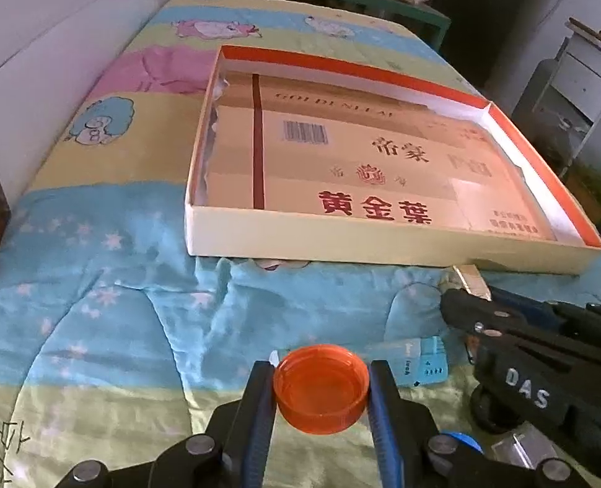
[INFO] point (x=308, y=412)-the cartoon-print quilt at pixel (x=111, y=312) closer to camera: point (x=308, y=412)
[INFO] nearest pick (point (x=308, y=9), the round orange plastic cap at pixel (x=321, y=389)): round orange plastic cap at pixel (x=321, y=389)
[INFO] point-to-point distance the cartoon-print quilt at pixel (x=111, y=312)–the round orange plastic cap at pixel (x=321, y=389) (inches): 4
